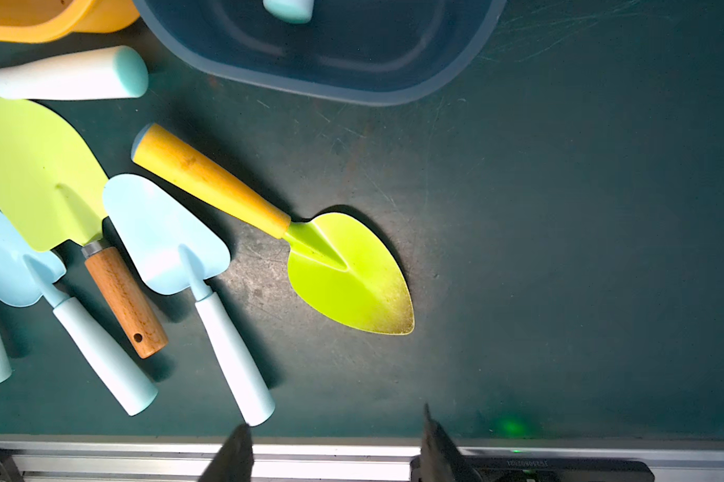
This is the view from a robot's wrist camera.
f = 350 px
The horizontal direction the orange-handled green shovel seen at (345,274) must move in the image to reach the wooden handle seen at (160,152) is left.
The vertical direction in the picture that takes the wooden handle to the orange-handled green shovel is down.
